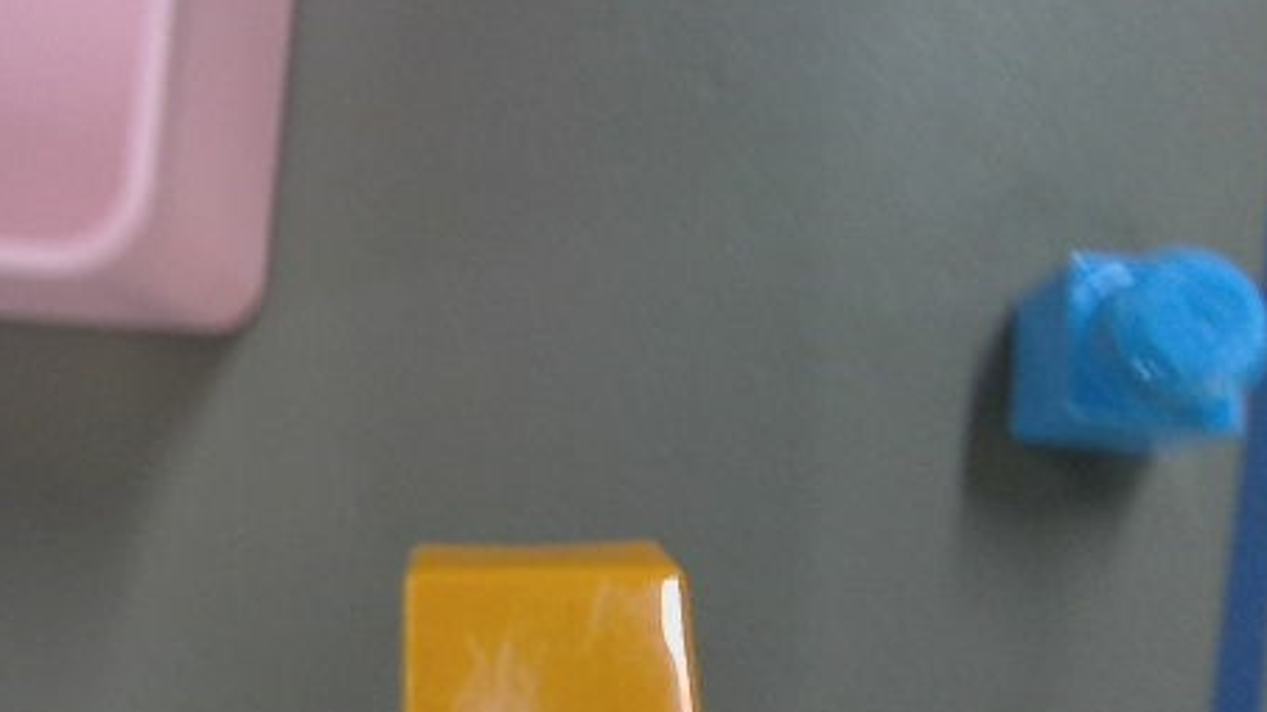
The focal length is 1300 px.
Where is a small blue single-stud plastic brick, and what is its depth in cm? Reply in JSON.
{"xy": [1142, 351], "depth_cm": 24.1}
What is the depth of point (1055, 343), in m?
0.263
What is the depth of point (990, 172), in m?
0.292
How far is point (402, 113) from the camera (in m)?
0.313
